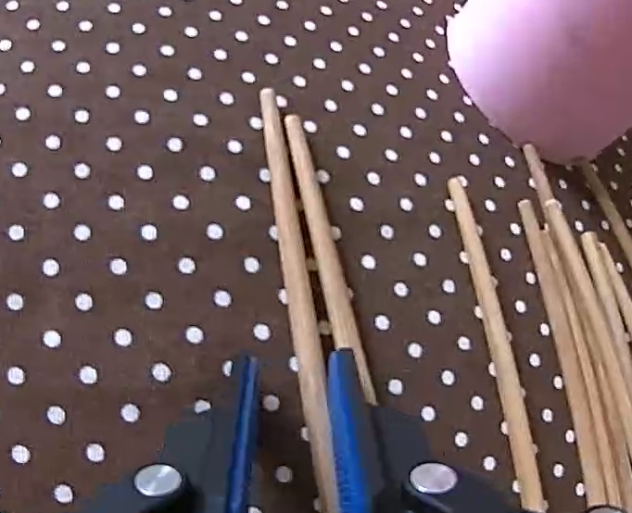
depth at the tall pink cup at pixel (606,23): 0.148 m
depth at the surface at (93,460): 0.114 m
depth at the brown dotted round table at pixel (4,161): 0.131 m
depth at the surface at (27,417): 0.112 m
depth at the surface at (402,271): 0.160 m
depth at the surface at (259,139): 0.161 m
